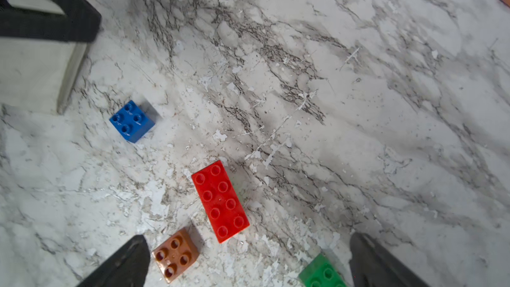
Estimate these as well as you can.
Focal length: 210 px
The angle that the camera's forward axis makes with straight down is 12°.
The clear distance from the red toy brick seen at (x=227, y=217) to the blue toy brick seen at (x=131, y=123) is 0.08 metres.
